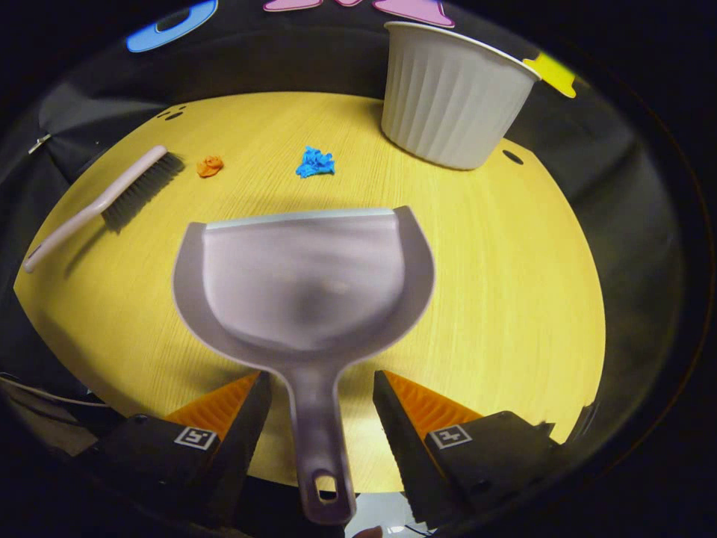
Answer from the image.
[request] Where along the depth axis is the blue scrap located at column 314, row 161, counting from the camera (cm)? Number only.
[reply] 25
[request] If I'm looking through this camera, how far away is the desktop located at column 514, row 300 (cm)? Number only.
[reply] 23
[request] From the camera, how far is pixel column 153, row 330 (cm)? Number only.
[reply] 15
[request] closer one? the orange scrap located at column 209, row 165 / the dustpan located at column 305, row 279
[reply] dustpan
